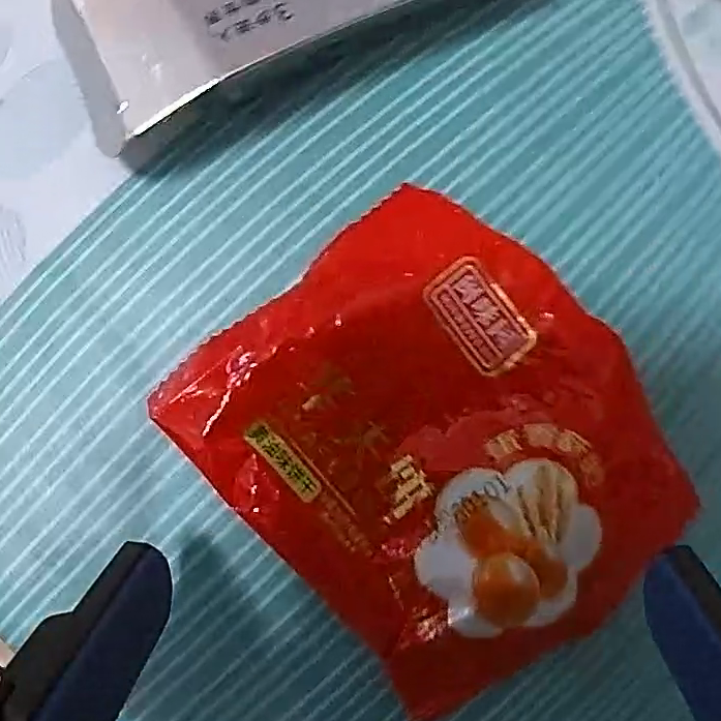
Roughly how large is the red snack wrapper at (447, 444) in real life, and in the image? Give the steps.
Real span ≈ 8.2 cm
Endpoints: (299, 573), (594, 319)
Apparent span = √((594 - 299)² + (573 - 319)²) = 389 px
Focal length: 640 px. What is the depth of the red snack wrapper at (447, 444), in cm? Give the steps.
Depth = focal length × real span / apparent span = 640 × 8.2 / 389 = 13.5 cm
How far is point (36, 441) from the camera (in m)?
0.129
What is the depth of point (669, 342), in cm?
14.8
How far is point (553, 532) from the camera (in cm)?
12.8
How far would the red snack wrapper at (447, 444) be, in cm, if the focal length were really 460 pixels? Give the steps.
Depth = focal length × real span / apparent span = 460 × 8.2 / 389 = 9.7 cm
